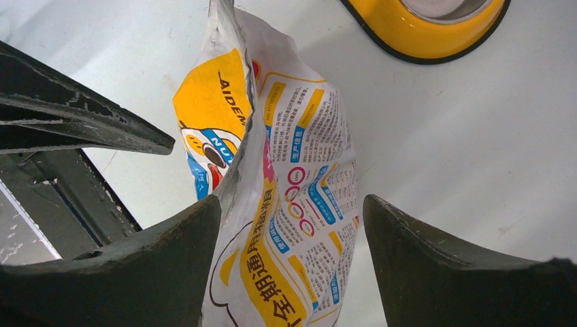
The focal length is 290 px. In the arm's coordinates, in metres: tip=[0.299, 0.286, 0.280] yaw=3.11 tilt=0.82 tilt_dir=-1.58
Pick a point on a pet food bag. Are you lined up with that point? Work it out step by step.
Pet food bag: at (305, 189)
Spot straight below the gripper: (294, 175)
Offset right in the picture ≈ 0.011 m
Offset up in the picture ≈ -0.016 m
Picture right, in the arm's axes = (cos(yaw), sin(yaw)) = (cos(3.11), sin(3.11)) = (-1.000, 0.032)
Picture up, in the arm's axes = (-sin(yaw), cos(yaw)) = (-0.032, -1.000)
Move = offset right * picture right + offset up * picture up = 0.011 * (-1.000, 0.032) + (-0.016) * (-0.032, -1.000) = (-0.010, 0.016) m
Goal = tip + move = (0.299, 0.286) + (-0.010, 0.016) = (0.289, 0.302) m
Distance to move = sqrt((-0.010)^2 + 0.016^2) = 0.019 m
Lined up (within 0.02 m)? 0.019 < 0.02, so yes
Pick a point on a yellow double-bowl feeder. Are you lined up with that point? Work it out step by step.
Yellow double-bowl feeder: at (427, 30)
Spot straight below the gripper: (294, 175)
Offset right in the picture ≈ 0.166 m
Offset up in the picture ≈ 0.169 m
Picture right, in the arm's axes = (cos(yaw), sin(yaw)) = (cos(3.11), sin(3.11)) = (-1.000, 0.032)
Picture up, in the arm's axes = (-sin(yaw), cos(yaw)) = (-0.032, -1.000)
Move = offset right * picture right + offset up * picture up = 0.166 * (-1.000, 0.032) + 0.169 * (-0.032, -1.000) = (-0.171, -0.164) m
Goal = tip + move = (0.299, 0.286) + (-0.171, -0.164) = (0.128, 0.122) m
Distance to move = sqrt((-0.171)^2 + (-0.164)^2) = 0.237 m
Lined up (within 0.02 m)? 0.237 >= 0.02, so no
